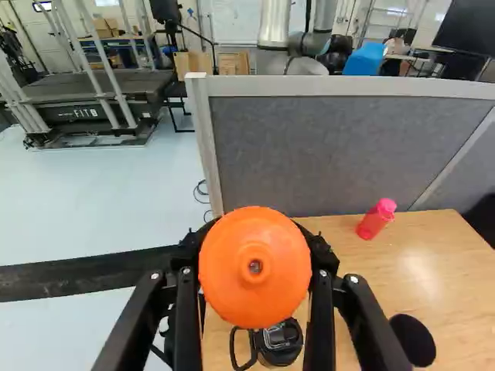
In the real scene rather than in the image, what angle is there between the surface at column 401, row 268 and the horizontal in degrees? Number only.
0
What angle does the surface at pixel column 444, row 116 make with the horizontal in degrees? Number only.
86
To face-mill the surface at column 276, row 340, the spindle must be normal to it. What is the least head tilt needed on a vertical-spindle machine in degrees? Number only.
15
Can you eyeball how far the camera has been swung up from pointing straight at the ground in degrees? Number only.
47
